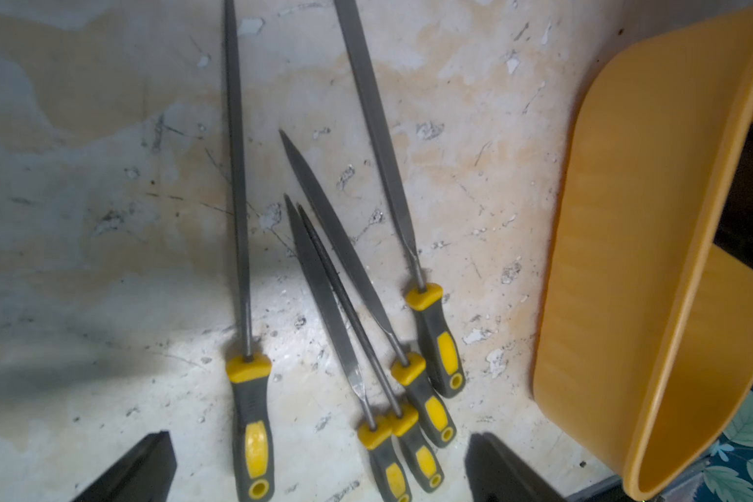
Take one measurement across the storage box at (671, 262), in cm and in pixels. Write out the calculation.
Physical span ≈ 21.8 cm
Edge pixels: (634, 499), (710, 19)
Span in pixels = √((710 - 634)² + (499 - 19)²) = 486 px
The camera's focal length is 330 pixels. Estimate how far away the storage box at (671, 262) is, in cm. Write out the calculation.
Distance from the camera = focal length × physical span / span in pixels = 330 × 21.8 / 486 = 14.8 cm
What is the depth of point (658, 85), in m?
0.143
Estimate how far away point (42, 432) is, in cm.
10.8
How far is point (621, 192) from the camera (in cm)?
16.0
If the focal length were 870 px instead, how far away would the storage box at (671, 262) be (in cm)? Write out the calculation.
Distance from the camera = focal length × physical span / span in pixels = 870 × 21.8 / 486 = 39.0 cm
